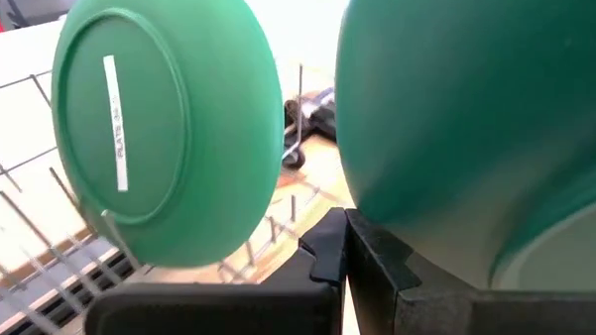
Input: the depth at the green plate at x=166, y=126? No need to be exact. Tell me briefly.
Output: Looking through the camera, the green plate at x=166, y=126 is about 8 in away.
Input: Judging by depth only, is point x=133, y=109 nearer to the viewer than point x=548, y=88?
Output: no
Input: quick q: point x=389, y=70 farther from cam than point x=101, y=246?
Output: no
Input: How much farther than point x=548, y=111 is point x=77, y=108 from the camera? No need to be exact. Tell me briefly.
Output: Depth-wise, point x=77, y=108 exceeds point x=548, y=111 by 7 in.
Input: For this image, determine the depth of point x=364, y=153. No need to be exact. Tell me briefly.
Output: The z-distance from the camera to point x=364, y=153 is 4 in.
